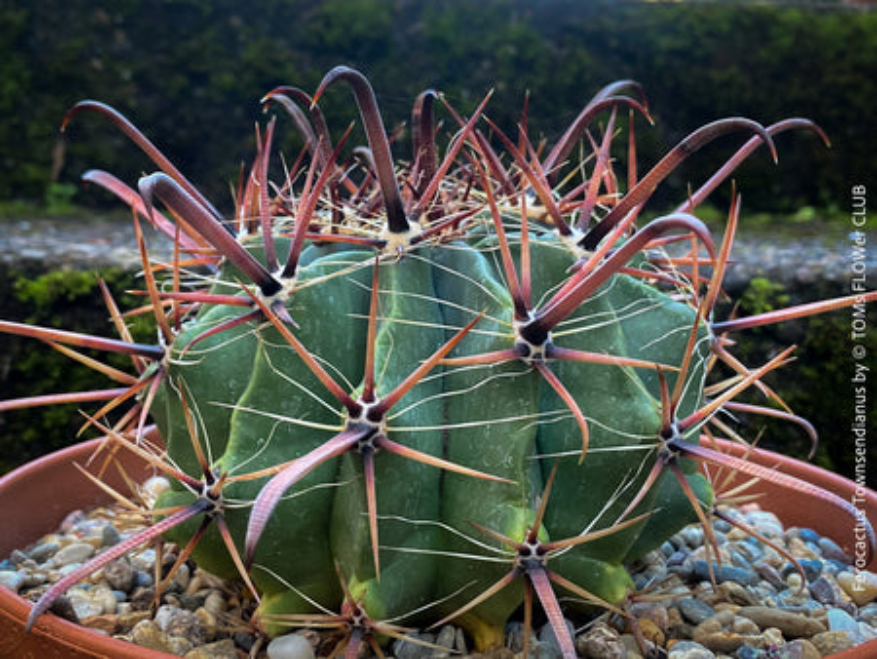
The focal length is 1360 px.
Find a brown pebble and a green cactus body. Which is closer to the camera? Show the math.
Brown pebble: at (782, 620), depth: about 31.3 cm
Green cactus body: at (435, 426), depth: about 27.8 cm
Compare the depths: 27.8 < 31.3
Closer to the camera: green cactus body
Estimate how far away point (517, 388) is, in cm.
27.3
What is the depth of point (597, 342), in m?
0.283
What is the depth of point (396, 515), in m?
0.273
